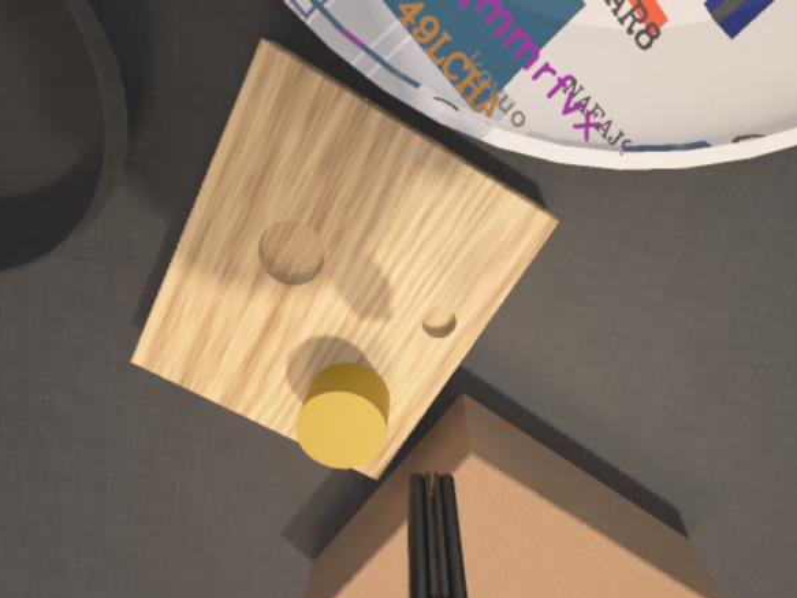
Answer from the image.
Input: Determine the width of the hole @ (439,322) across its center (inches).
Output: Approx. 0.4 in.
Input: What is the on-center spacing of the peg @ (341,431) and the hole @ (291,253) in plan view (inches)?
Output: Approx. 2.1 in.
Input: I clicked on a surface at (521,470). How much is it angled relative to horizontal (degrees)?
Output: Approx. 90°.
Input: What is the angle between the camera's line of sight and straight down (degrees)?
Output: Approx. 21°.
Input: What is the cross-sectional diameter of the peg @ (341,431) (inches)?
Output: Approx. 1.1 in.
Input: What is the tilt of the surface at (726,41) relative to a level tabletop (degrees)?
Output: Approx. 25°.
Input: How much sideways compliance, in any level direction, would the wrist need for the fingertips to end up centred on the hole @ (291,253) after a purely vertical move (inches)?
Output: Approx. 2.4 in.
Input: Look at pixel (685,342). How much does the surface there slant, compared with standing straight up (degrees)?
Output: Approx. 90°.
